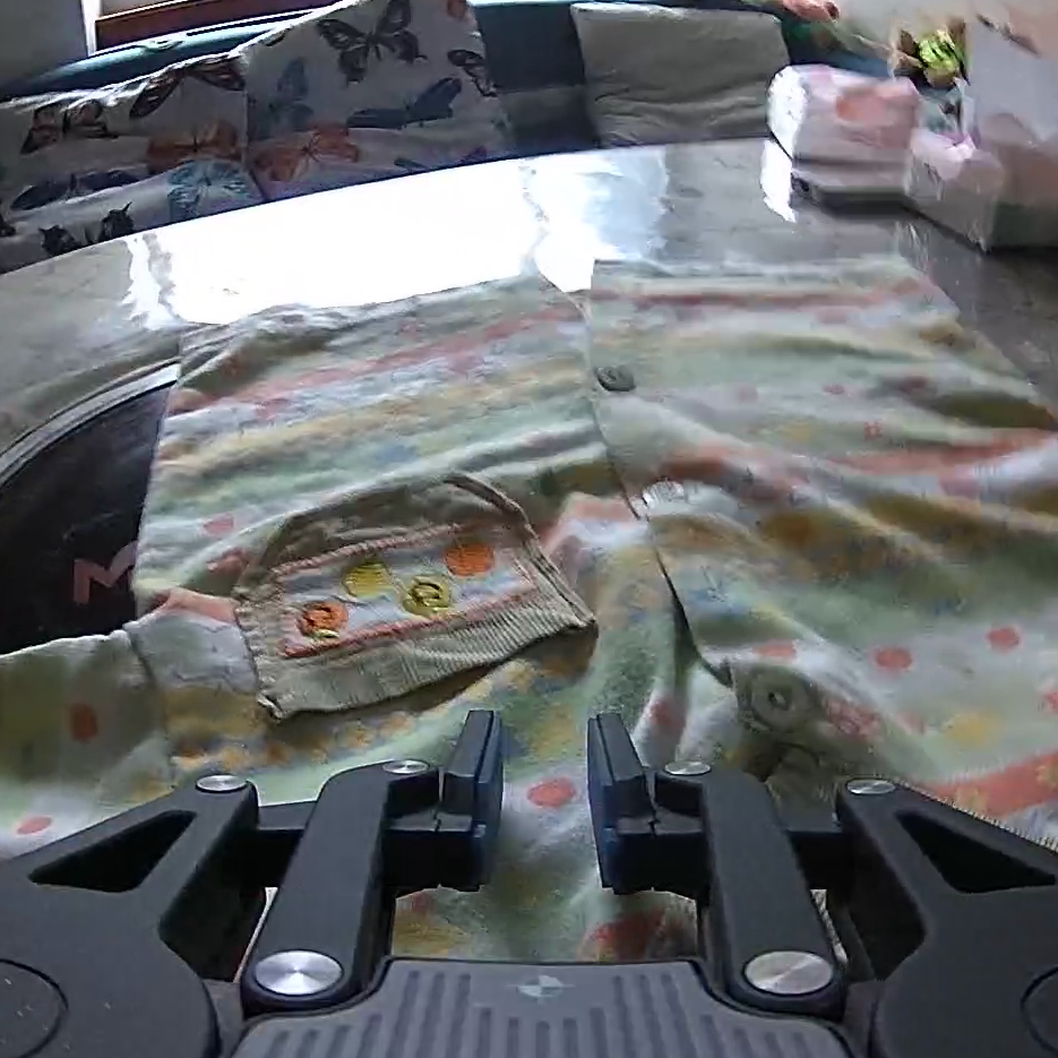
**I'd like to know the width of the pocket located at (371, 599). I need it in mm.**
82

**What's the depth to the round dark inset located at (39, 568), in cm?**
23.2

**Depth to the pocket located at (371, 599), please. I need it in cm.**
21.5

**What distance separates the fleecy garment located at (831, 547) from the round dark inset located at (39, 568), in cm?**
23.8

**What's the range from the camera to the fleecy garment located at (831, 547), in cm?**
21.8

